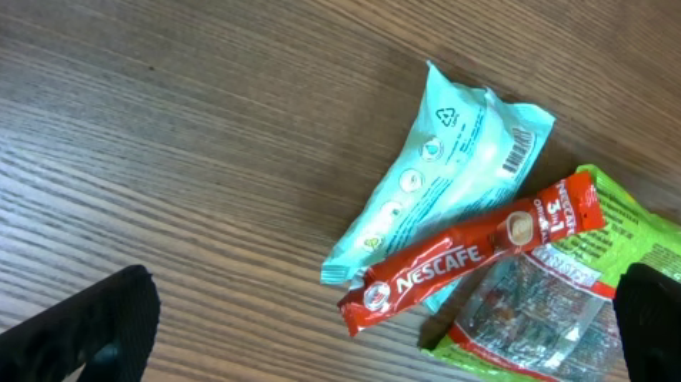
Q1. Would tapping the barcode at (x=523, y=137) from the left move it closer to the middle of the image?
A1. no

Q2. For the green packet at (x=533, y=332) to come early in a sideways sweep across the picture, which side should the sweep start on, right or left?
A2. right

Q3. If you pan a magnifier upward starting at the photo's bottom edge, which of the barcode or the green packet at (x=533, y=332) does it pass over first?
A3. the green packet

